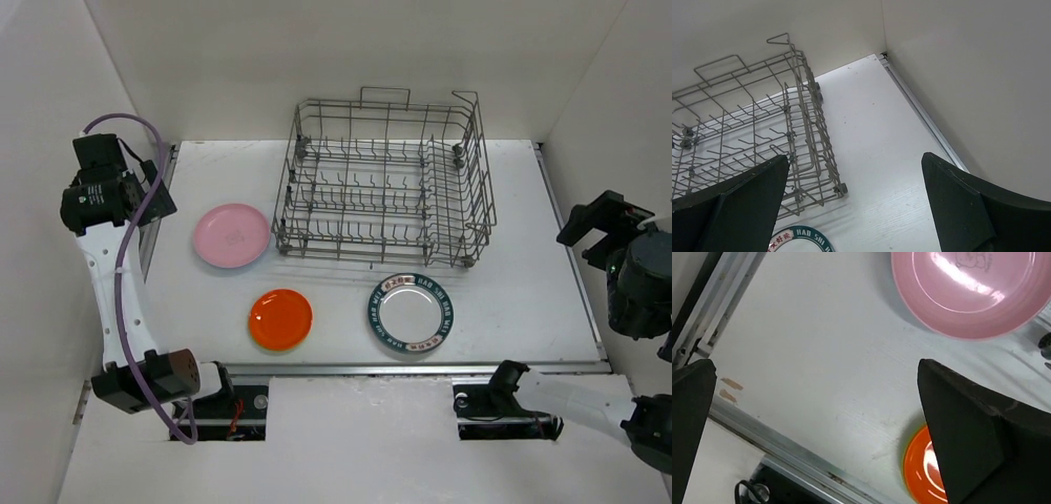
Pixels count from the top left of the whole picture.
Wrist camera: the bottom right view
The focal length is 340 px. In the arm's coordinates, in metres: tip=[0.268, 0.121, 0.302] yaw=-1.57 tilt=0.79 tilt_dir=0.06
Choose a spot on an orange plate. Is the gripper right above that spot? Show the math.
Orange plate: pixel (929, 477)
Where the gripper would land: (836, 317)
Error right in the image ≈ 0.121 m
Error up in the image ≈ -0.211 m
Image right, in the arm's axes = (cos(yaw), sin(yaw)) = (cos(-1.57), sin(-1.57)) = (0.001, -1.000)
Image up, in the arm's axes = (-sin(yaw), cos(yaw)) = (1.000, 0.001)
Move = error right × image right + error up × image up = 0.121 × (0.001, -1.000) + (-0.211) × (1.000, 0.001) = (-0.211, -0.121) m
Target = tip + move = (0.268, 0.121) + (-0.211, -0.121) = (0.057, 0.000) m
Distance to move = √((-0.211)² + (-0.121)²) = 0.243 m
Lined up (within 0.02 m)? 0.243 ≥ 0.02, so no
